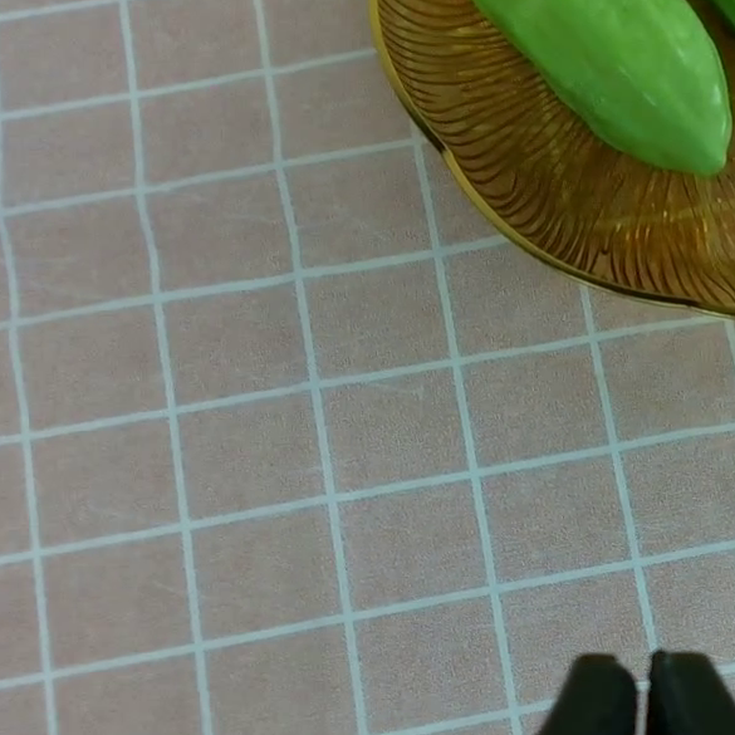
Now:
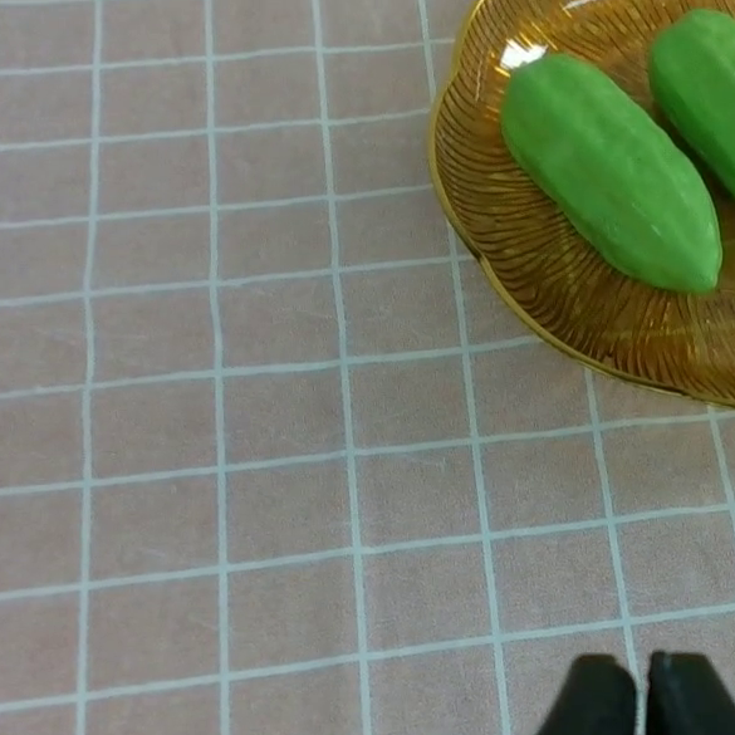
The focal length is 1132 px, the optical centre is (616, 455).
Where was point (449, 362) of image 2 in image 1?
[419, 269]
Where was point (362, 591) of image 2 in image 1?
[341, 543]
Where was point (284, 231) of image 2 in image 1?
[218, 118]
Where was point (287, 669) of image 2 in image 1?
[265, 635]
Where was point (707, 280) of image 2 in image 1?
[715, 160]
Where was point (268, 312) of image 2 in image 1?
[208, 219]
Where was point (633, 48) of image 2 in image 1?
out of view
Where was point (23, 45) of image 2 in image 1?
out of view
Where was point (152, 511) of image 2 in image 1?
[101, 465]
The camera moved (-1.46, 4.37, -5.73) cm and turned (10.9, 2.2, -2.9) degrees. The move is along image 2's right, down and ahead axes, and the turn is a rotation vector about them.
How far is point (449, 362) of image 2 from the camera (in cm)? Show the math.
Match in image 1: (419, 269)
Lens distortion: small
With the camera's turn undone = (419, 269) rotated by (-10.9, -2.2, 2.9) degrees = (381, 475)
Disparity in y = 475 - 362 = 113 px
Pixels from centre = 475 - 455 = 20 px
Depth = (focal length * move down - pixels from centre * move ahead) / disparity = (1132 * 4.37 - 20 * (-5.73)) / 113 = (4946.84 - (-114.6)) / 113 = 5061.44 / 113 = 44.8 cm
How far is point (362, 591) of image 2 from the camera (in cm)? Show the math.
Match in image 1: (341, 543)
Lens distortion: small
With the camera's turn undone = (341, 543) rotated by (-10.9, -2.2, 2.9) degrees = (275, 752)
Disparity in y = 752 - 591 = 161 px
Pixels from centre = 752 - 455 = 297 px
Depth = (focal length * move down - pixels from centre * move ahead) / disparity = (1132 * 4.37 - 297 * (-5.73)) / 161 = (4946.84 - (-1701.81)) / 161 = 6648.65 / 161 = 41.3 cm
